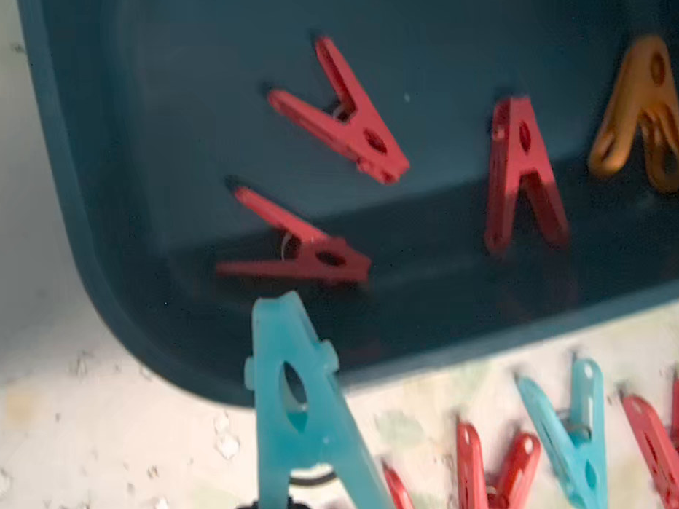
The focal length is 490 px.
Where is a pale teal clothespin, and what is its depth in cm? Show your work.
Location: (308, 432)
Opposite edges: (258, 484), (363, 441)
Apparent span = sqrt((363 - 258)**2 + (484 - 441)**2) = 113 px
Real span ~ 2.0 cm
Depth = focal length * real span / apparent span = 490 * 2.0 / 113 = 8.7 cm
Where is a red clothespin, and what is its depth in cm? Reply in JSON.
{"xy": [356, 135], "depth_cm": 18.2}
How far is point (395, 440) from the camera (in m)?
0.192
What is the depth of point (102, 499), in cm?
17.8
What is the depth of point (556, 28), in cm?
20.3
